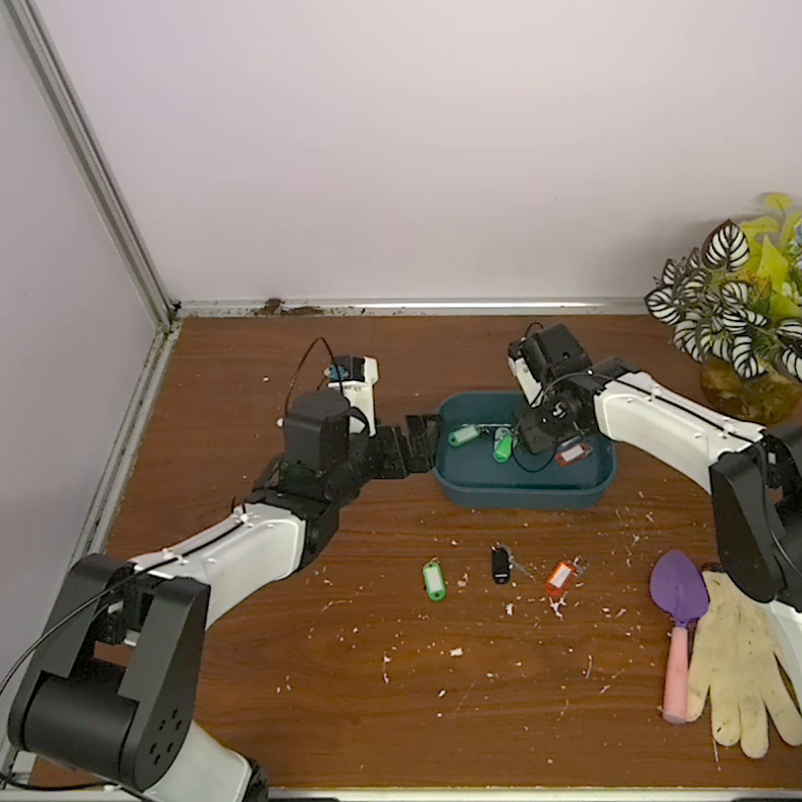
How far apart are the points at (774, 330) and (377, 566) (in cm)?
57.5
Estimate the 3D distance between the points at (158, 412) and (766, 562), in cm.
88.5
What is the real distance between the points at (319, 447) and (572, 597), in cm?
40.0
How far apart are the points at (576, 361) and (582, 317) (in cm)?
41.5
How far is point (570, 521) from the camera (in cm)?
99.0
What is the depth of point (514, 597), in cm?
92.2
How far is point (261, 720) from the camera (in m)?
0.834
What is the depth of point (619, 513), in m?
0.993
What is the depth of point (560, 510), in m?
0.989
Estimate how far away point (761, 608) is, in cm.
63.5
